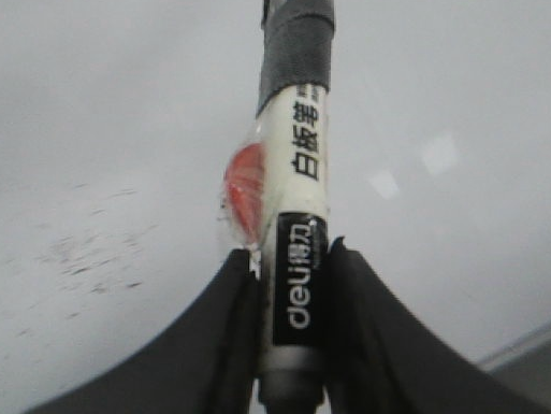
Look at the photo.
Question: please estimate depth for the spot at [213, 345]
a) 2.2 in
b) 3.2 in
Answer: b

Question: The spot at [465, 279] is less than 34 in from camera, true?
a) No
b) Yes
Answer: b

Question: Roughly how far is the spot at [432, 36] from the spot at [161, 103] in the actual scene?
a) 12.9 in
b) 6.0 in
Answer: b

